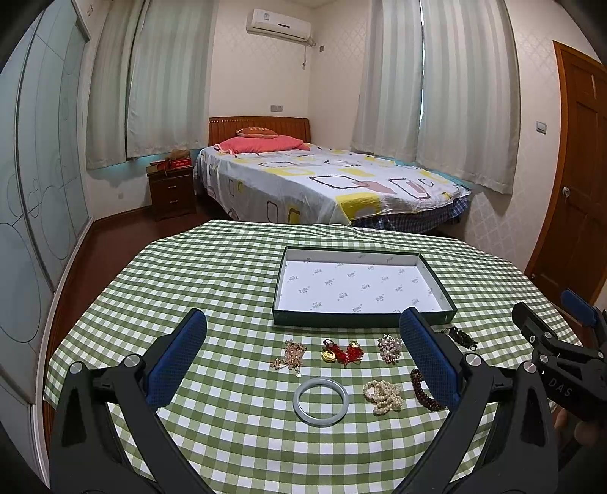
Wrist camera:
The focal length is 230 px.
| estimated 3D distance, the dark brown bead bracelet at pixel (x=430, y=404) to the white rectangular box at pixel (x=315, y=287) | 30.3 centimeters. |
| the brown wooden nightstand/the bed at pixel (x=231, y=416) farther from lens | The brown wooden nightstand. |
